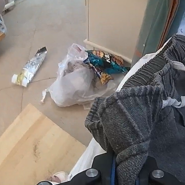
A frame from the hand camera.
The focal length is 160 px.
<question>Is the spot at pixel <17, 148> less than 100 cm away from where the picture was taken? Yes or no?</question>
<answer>Yes</answer>
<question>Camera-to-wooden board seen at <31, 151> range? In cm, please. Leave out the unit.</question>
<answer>54.0</answer>
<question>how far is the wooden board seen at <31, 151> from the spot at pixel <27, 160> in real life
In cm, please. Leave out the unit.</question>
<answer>3.7</answer>
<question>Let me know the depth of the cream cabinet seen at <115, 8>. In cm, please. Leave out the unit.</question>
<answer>58.8</answer>
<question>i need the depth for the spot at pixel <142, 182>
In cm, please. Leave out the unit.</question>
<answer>6.9</answer>
